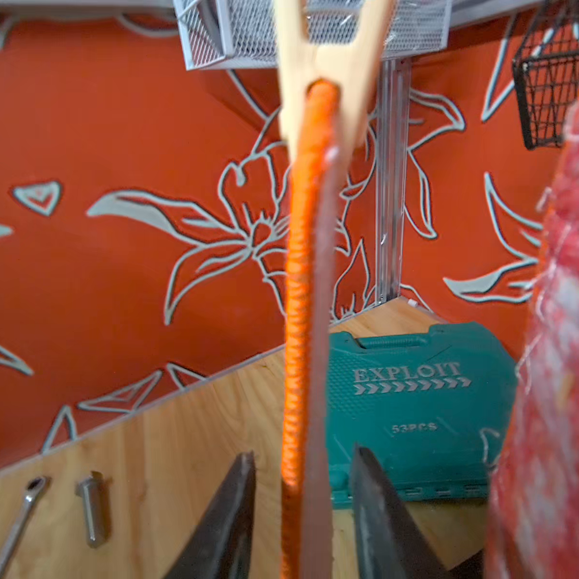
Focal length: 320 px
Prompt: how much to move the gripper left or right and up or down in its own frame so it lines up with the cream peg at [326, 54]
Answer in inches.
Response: The in-plane displacement from the gripper axis to the cream peg at [326, 54] amounts to 0.2 inches to the right and 3.8 inches up.

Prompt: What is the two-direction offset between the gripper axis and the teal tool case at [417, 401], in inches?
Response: You'd move 4.3 inches to the right and 6.0 inches down.

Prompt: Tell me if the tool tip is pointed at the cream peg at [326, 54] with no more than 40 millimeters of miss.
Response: no

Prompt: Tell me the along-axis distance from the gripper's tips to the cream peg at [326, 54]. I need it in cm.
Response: Around 1.6 centimeters to go.

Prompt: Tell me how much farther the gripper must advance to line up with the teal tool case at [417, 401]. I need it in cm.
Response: About 17.4 centimeters, forward only.

